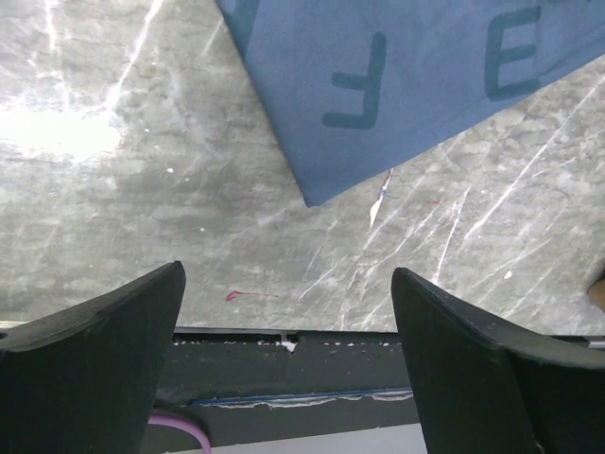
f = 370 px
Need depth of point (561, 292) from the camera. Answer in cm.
40.5 cm
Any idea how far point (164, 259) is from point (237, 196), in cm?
6.5 cm
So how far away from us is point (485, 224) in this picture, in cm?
32.4 cm
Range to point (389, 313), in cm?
33.6 cm
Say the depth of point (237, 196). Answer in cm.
24.4 cm
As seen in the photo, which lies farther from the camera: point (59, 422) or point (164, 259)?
point (164, 259)
